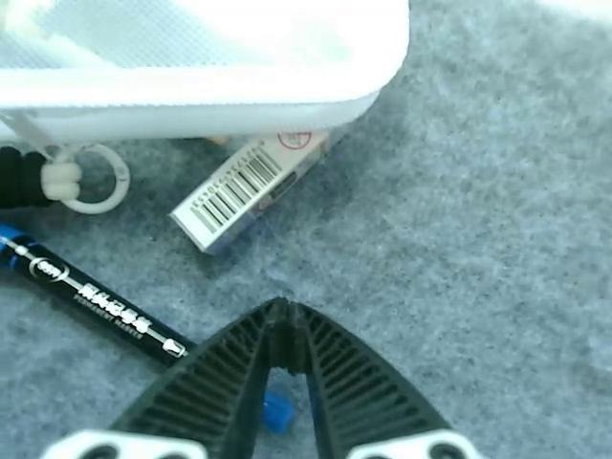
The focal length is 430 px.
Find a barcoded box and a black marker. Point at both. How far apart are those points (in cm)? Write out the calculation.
Barcoded box: pixel (251, 186), depth: about 12.5 cm
Black marker: pixel (97, 301), depth: about 12.7 cm
Offset across the image: about 5.7 cm
Depth offset = 12.7 - 12.5 = 0.2 cm
Total distance = sqrt(offset across the image^2 + depth offset^2) = sqrt(5.7^2 + 0.2^2) = 5.7 cm
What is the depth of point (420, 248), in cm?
13.6
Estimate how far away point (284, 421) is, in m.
0.12
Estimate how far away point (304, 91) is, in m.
0.11
